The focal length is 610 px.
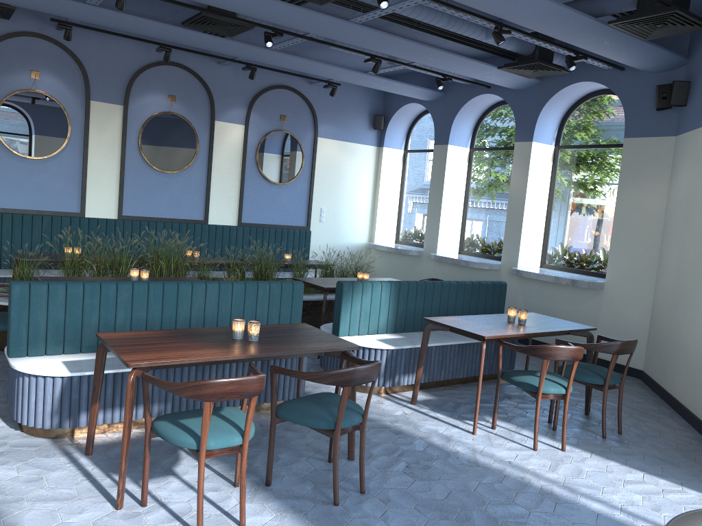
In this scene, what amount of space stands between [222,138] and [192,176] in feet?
2.41

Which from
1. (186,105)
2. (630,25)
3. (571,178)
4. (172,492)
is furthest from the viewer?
(186,105)

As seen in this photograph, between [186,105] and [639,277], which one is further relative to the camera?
[186,105]

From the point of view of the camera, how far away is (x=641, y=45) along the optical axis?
5.92m

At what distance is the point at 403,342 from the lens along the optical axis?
18.0 ft

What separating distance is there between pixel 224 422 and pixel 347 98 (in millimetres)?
7972

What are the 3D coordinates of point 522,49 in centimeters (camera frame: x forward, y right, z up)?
(704, 198, 247)

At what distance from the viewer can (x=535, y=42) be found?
6.30m

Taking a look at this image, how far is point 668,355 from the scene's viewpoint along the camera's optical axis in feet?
19.9

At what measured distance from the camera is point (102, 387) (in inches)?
154

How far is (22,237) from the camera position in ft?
25.1

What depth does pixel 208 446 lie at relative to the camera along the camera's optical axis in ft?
9.58

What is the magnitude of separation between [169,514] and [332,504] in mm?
858

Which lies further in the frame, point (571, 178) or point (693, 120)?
point (571, 178)

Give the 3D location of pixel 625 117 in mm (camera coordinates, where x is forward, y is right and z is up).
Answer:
(6981, 3153, 1673)

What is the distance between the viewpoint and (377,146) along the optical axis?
10695 millimetres

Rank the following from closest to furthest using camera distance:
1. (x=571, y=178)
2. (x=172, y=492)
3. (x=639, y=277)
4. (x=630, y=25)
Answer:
(x=172, y=492) < (x=630, y=25) < (x=639, y=277) < (x=571, y=178)

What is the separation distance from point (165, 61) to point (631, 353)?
6.48m

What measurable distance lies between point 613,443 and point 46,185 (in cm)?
709

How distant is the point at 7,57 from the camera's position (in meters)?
7.36

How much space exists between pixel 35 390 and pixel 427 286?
140 inches

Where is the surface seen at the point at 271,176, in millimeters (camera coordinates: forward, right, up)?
(9572, -1257, 1365)
